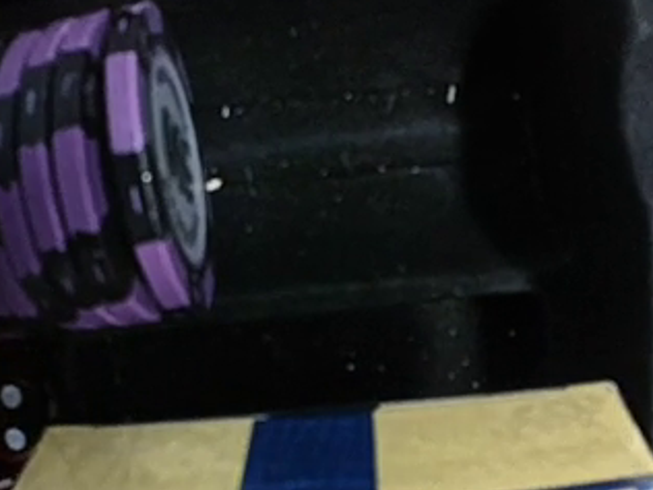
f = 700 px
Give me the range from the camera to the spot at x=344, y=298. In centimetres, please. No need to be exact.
11cm

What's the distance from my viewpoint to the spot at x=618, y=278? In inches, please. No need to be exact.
3in

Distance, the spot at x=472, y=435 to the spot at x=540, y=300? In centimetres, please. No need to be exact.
4cm

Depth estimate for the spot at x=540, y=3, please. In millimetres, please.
89mm

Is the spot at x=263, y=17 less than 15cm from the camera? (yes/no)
yes

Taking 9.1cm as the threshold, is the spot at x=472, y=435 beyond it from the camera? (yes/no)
no

